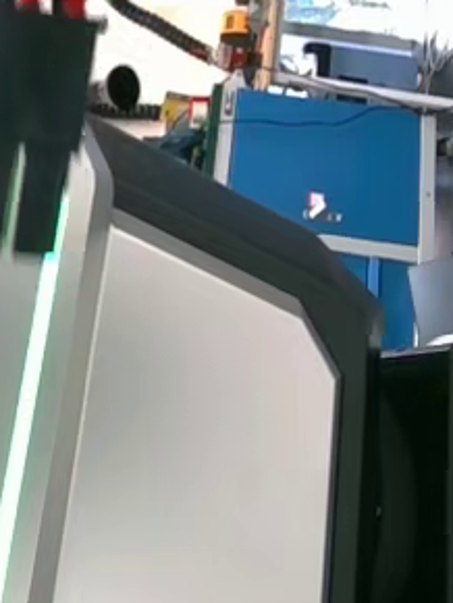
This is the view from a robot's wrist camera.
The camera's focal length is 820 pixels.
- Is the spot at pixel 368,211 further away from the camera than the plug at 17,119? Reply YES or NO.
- YES
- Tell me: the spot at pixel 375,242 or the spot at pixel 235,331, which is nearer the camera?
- The spot at pixel 235,331
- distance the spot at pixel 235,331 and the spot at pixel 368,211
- 2.48 metres
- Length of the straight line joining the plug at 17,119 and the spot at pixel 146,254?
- 0.17 metres
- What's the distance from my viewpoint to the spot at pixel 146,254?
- 0.25 metres
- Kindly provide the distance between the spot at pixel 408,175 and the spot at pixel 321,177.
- 0.31 metres
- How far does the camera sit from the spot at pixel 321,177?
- 2.65 metres
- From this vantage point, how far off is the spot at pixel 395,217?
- 2.70 metres
